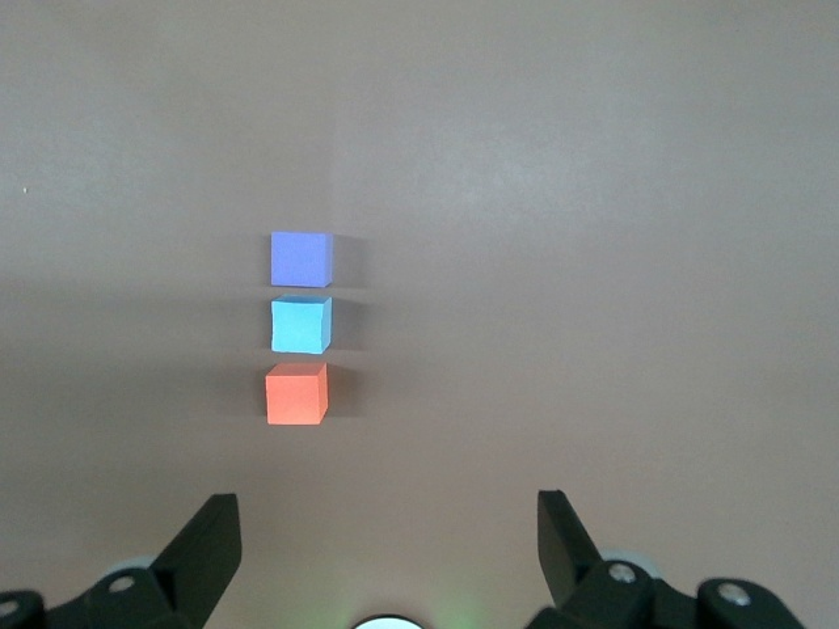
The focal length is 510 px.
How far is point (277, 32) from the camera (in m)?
0.59
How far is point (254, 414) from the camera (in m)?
0.67
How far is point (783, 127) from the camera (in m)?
0.61
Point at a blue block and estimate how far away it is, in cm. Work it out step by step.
Location: (302, 317)
Edge pixels: (301, 296), (301, 353)
Span in the image = 353 − 296 = 57 px
True span ≈ 6.6 cm
Distance from the camera = focal length × true span / span in the image = 510 × 6.6 / 57 = 59.1 cm
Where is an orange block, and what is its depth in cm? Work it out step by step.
Location: (295, 385)
Edge pixels: (266, 393), (327, 393)
Span in the image = 327 − 266 = 61 px
True span ≈ 7.1 cm
Distance from the camera = focal length × true span / span in the image = 510 × 7.1 / 61 = 59.4 cm
